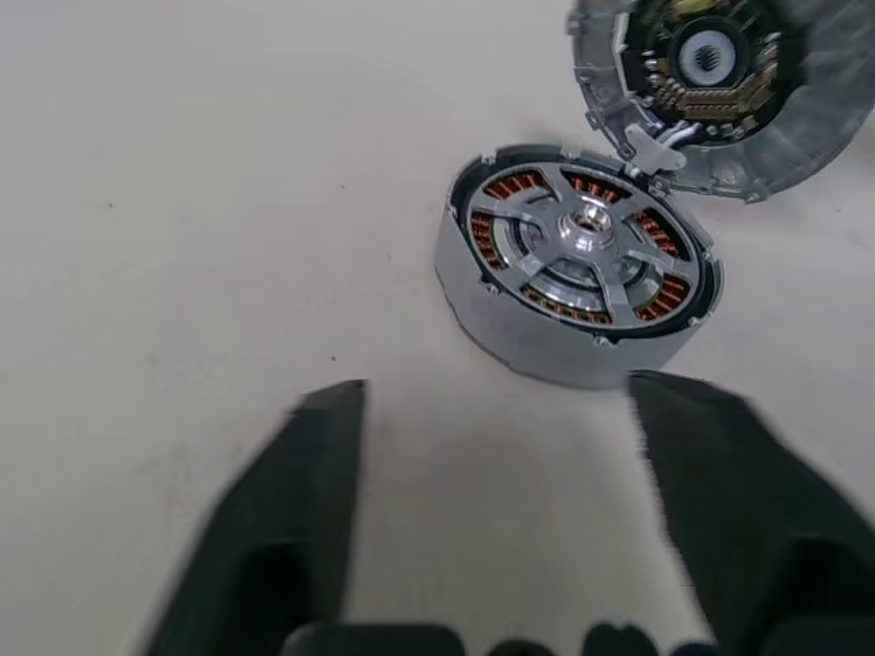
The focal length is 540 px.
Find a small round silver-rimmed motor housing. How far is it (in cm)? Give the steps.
Position in the image: (472, 294)
Edges: (457, 179), (675, 354)
Apparent span = √((675 − 457)² + (354 − 179)²) = 280 px
Real span ≈ 8.6 cm
Distance = focal length × real span / apparent span = 540 × 8.6 / 280 = 16.6 cm
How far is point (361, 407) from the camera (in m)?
0.101
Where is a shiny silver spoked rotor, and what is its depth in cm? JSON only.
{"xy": [592, 220], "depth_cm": 16.9}
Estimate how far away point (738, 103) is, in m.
0.164
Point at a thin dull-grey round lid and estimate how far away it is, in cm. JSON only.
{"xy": [712, 63], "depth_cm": 16.2}
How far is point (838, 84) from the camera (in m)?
0.149
